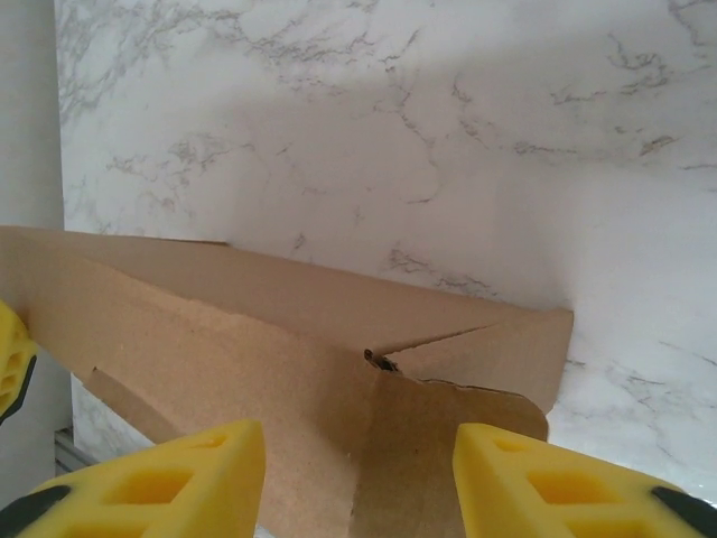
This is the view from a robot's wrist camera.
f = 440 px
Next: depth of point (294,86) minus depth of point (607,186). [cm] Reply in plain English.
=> Taking point (607,186) as the reference, point (294,86) is farther away by 12 centimetres.
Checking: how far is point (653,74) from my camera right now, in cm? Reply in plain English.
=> Along the camera's viewing axis, point (653,74) is 19 centimetres out.
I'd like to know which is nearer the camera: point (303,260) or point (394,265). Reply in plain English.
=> When point (303,260) and point (394,265) are compared by distance to the camera, the closer is point (394,265).
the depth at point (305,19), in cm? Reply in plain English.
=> By my estimate, point (305,19) is 32 centimetres from the camera.
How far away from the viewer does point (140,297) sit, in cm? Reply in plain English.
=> The estimated depth of point (140,297) from the camera is 15 centimetres.
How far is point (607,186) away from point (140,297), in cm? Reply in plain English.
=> The estimated distance from point (140,297) to point (607,186) is 21 centimetres.
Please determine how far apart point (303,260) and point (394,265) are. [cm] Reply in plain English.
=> The estimated distance from point (394,265) to point (303,260) is 8 centimetres.
